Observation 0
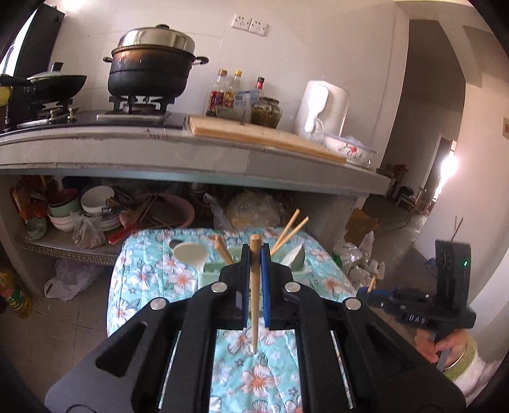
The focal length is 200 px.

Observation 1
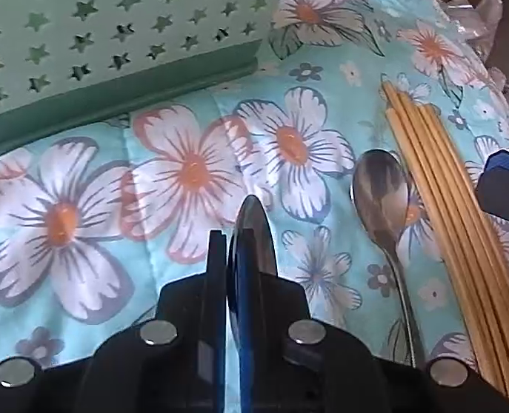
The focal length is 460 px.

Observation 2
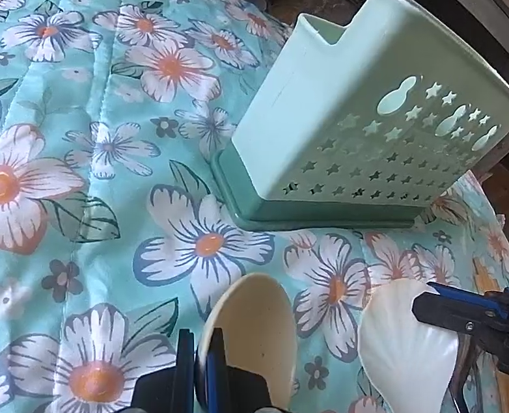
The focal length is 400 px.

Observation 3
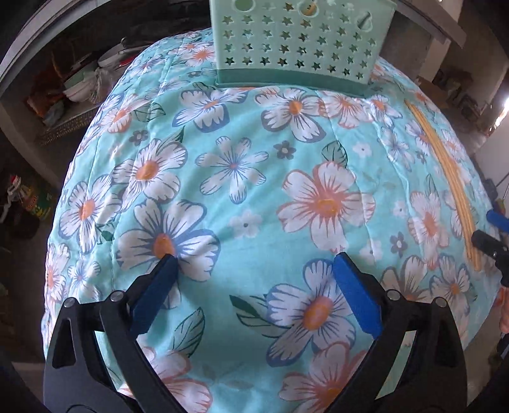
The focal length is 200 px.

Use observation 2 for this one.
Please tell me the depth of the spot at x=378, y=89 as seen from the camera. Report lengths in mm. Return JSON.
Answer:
{"answer_mm": 168}
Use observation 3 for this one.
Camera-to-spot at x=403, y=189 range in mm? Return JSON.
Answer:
{"answer_mm": 132}
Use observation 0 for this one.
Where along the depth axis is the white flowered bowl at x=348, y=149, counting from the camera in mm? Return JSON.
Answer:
{"answer_mm": 580}
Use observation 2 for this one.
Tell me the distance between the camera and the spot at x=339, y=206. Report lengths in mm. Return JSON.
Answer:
{"answer_mm": 248}
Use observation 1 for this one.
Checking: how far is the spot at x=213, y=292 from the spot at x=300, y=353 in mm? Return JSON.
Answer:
{"answer_mm": 28}
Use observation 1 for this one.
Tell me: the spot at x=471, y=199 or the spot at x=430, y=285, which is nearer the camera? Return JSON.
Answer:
{"answer": "spot at x=430, y=285"}
